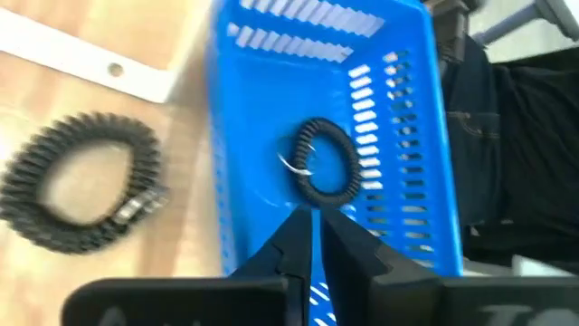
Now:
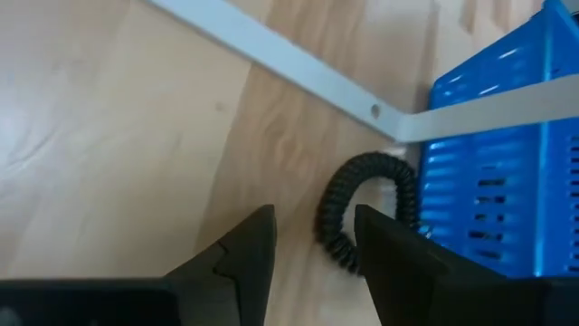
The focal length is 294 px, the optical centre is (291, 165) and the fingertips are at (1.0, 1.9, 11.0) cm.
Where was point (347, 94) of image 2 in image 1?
[69, 51]
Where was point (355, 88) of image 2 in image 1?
[86, 45]
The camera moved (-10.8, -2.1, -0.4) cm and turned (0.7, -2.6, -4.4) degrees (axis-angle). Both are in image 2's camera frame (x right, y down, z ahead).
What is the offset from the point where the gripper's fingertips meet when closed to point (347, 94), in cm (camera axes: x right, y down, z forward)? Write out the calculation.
In image 1: (69, 51)
Lens distortion: small
Corrected for the turn = (69, 51) rotated by (-0.7, 2.6, 4.4) degrees = (99, 43)
Disparity in x = 99 - 347 = -248 px
Pixels from centre = 99 - 291 = -192 px
Depth = (focal length * move right - pixels from centre * move ahead) / disparity = (294 * (-10.8) - (-192) * (-0.4)) / (-248) = (-3175.2 - 76.8) / (-248) = -3252 / (-248) = 13.1 cm
Right of the camera = (x - centre x) * depth / focal length = (347 - 291) * 13.1 / 294 = 2.5 cm
Down from the camera = (y - centre y) * depth / focal length = (94 - 165) * 13.1 / 294 = -3.2 cm
From the fingertips = (right, down, depth) - fingertips = (2.5, -3.2, 13.1) - (1.0, 1.9, 11.0) = (1.5, -5.1, 2.1) cm
Is that point where the fingertips would close? no
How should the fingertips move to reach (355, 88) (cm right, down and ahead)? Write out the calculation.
In image 1: (86, 45)
Lens distortion: small
Corrected for the turn = (86, 45) rotated by (-0.7, 2.6, 4.4) degrees = (115, 38)
Disparity in x = 115 - 355 = -240 px
Pixels from centre = 115 - 291 = -176 px
Depth = (focal length * move right - pixels from centre * move ahead) / disparity = (294 * (-10.8) - (-176) * (-0.4)) / (-240) = (-3175.2 - 70.4) / (-240) = -3245.6 / (-240) = 13.5 cm
Right of the camera = (x - centre x) * depth / focal length = (355 - 291) * 13.5 / 294 = 2.9 cm
Down from the camera = (y - centre y) * depth / focal length = (88 - 165) * 13.5 / 294 = -3.5 cm
From the fingertips = (right, down, depth) - fingertips = (2.9, -3.5, 13.5) - (1.0, 1.9, 11.0) = (1.9, -5.4, 2.5) cm
Is that point where the fingertips would close? no
